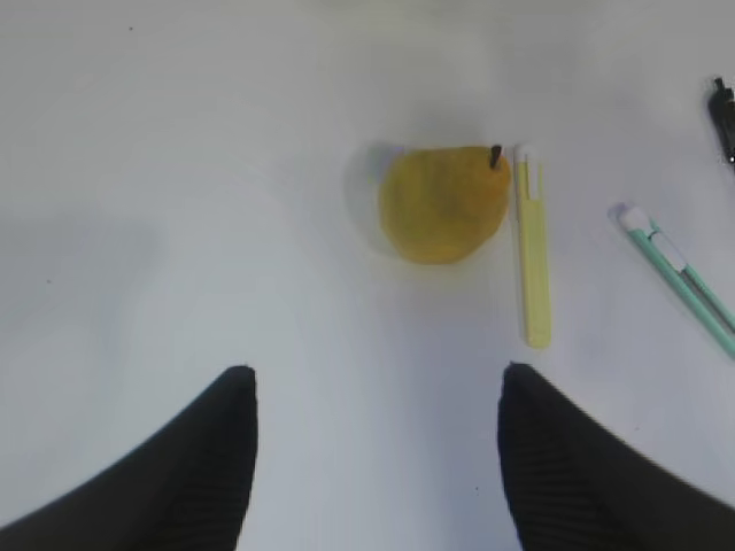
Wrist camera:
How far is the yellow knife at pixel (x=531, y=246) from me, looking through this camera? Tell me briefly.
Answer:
Its depth is about 359 mm.
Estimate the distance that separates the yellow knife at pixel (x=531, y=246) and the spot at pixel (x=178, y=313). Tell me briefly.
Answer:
~222 mm
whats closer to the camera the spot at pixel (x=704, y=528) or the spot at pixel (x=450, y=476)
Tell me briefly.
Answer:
The spot at pixel (x=704, y=528) is nearer.
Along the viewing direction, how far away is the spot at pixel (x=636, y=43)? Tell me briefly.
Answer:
Roughly 389 mm.
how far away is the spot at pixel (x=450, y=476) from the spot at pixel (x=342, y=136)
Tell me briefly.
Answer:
It comes to 222 mm.
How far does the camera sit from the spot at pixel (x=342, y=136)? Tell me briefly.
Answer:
Somewhere near 363 mm.
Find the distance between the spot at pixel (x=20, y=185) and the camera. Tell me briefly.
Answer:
Close to 342 mm.
